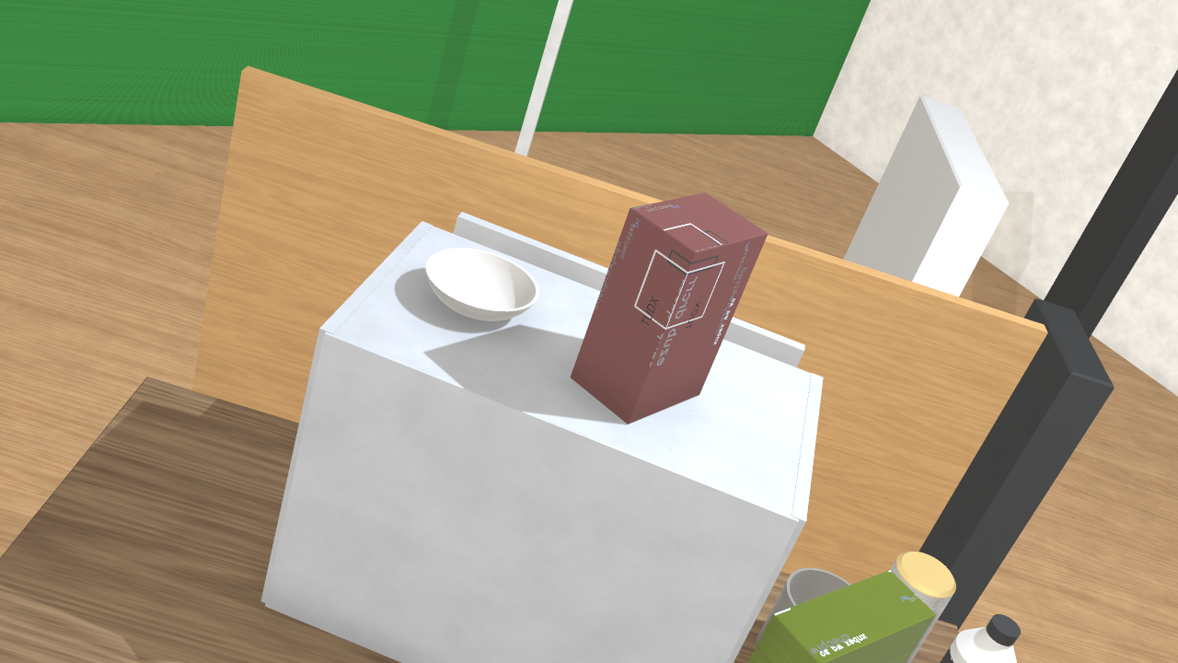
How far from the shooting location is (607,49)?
4007 mm

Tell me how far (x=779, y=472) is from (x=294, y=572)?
1.453ft

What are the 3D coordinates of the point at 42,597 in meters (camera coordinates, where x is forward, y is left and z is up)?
(1.026, 0.474, -0.230)

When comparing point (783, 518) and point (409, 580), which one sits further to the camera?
point (409, 580)

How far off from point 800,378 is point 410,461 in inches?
14.67

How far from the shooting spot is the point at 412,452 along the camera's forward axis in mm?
970

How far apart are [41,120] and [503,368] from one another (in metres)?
2.580

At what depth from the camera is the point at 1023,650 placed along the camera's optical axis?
246.6 cm

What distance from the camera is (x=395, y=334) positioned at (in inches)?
37.99

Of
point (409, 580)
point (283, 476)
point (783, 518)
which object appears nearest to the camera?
point (783, 518)

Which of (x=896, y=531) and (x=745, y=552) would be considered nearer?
(x=745, y=552)

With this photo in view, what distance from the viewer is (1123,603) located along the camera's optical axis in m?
2.718

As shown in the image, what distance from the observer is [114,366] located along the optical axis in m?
2.364

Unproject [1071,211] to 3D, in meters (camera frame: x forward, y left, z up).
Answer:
(4.015, -1.639, 0.408)

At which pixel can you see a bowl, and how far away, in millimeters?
(480,284), 1064 millimeters

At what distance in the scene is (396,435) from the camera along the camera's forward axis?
96.6 centimetres

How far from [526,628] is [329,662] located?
0.185 m

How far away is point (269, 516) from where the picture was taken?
1.188 m
